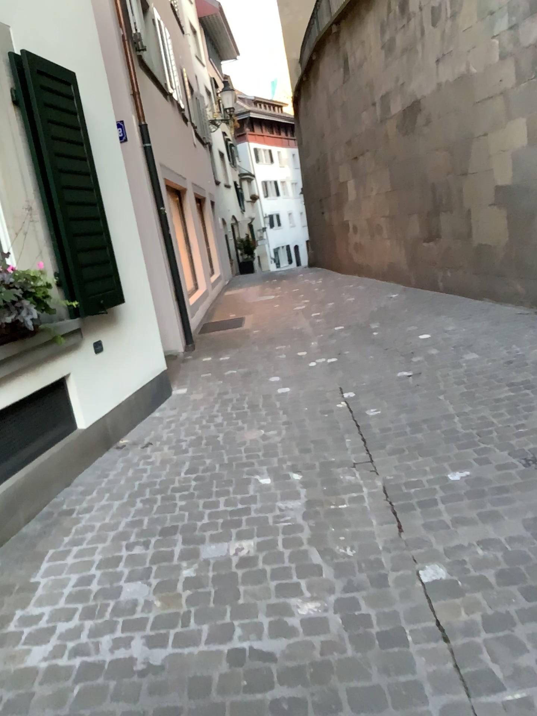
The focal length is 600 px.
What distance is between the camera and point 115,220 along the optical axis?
435 centimetres

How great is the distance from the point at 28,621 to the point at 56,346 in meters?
1.54

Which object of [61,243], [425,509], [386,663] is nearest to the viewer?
[386,663]

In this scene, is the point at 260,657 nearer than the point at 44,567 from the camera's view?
Yes

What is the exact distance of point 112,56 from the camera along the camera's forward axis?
4930mm

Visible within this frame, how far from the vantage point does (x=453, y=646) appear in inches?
72.3

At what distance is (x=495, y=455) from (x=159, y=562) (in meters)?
1.70

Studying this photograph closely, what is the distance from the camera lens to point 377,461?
3.21 m

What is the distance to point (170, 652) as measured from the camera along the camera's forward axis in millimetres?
1962

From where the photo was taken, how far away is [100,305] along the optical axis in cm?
394

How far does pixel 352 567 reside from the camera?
2305 millimetres

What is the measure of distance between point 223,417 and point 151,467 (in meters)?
0.88

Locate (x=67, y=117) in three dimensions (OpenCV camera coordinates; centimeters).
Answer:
(-121, -141, 362)

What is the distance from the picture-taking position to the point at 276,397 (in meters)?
4.55

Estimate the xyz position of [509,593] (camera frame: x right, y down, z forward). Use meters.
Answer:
(0.81, 0.82, 2.01)

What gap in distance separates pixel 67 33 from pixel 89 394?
2455 mm

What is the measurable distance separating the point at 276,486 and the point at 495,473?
1.06m

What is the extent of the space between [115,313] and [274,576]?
244 centimetres

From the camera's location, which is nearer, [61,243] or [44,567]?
[44,567]

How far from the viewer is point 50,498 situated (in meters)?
3.21

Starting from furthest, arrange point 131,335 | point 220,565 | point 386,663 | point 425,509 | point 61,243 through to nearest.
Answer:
1. point 131,335
2. point 61,243
3. point 425,509
4. point 220,565
5. point 386,663

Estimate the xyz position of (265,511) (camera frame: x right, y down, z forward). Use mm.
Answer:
(-7, 762, 2811)
